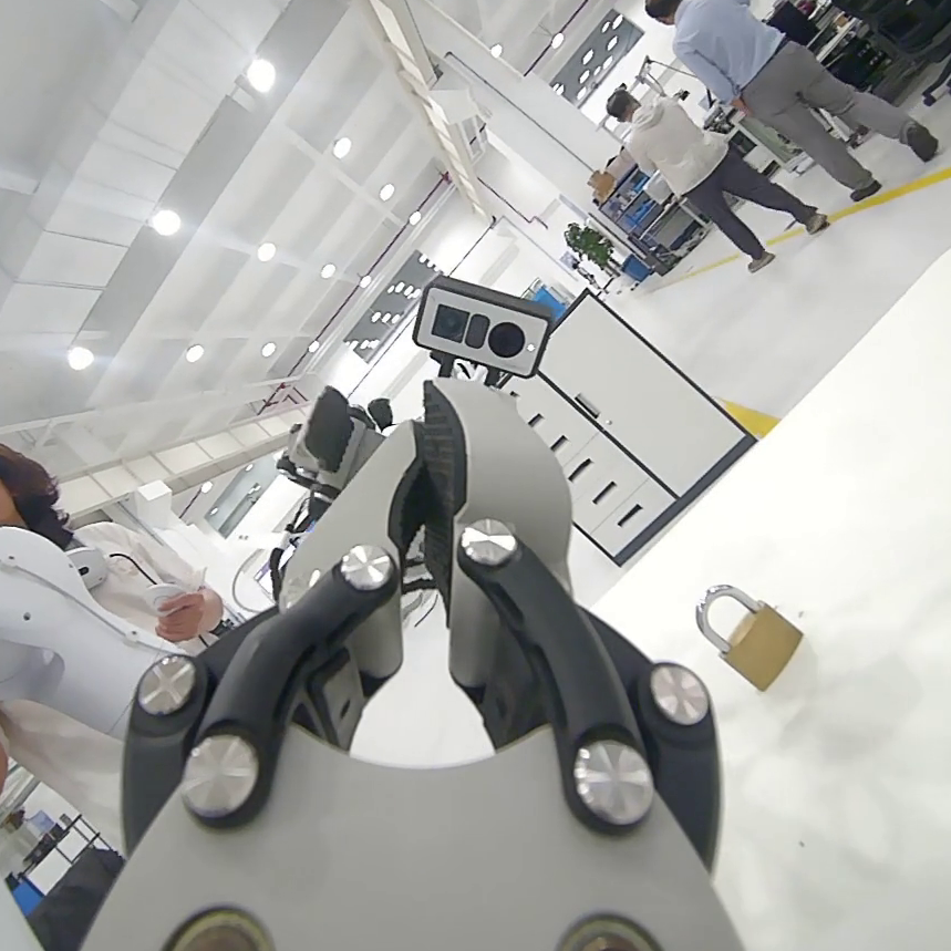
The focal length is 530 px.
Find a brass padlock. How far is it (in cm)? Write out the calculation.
Position in the image: (765, 640)
Endpoints: (722, 658), (765, 604)
Apparent size = √((765 − 722)² + (658 − 604)²) = 69 px
Real size ≈ 4.3 cm
Depth = focal length × real size ÷ apparent size = 530 × 4.3 ÷ 69 = 33.0 cm
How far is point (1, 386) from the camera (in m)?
4.091
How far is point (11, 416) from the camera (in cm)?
436.0
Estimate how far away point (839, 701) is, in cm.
26.4
